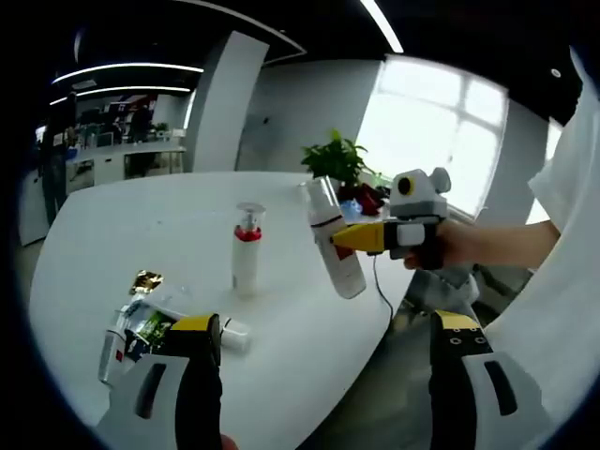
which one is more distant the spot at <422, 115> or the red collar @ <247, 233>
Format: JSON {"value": "spot at <422, 115>"}
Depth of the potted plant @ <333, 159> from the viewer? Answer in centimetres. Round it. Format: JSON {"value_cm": 100}
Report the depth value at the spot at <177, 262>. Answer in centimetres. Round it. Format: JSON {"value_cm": 34}
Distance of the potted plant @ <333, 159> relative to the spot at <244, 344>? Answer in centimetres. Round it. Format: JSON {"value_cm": 95}
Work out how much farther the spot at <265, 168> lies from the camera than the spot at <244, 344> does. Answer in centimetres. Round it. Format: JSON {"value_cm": 280}
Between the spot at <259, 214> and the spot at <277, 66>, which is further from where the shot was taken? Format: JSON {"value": "spot at <277, 66>"}
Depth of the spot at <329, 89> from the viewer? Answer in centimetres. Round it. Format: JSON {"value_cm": 224}
